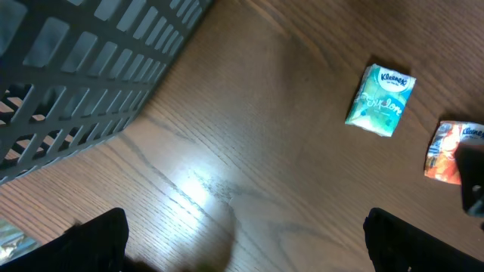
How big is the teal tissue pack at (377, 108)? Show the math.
Actual span ≈ 7.3 cm
Endpoints: (369, 130), (392, 70)
Span in the image = √((392 - 369)² + (130 - 70)²) = 64 px
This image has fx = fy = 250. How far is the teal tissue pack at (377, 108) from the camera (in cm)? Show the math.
Depth = focal length · actual span / span in the image = 250 · 7.3 / 64 = 28.5 cm
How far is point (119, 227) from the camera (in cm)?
9.1
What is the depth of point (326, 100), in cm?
31.6
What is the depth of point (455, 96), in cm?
30.5
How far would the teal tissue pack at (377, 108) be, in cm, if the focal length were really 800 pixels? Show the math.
Depth = focal length · actual span / span in the image = 800 · 7.3 / 64 = 91.2 cm
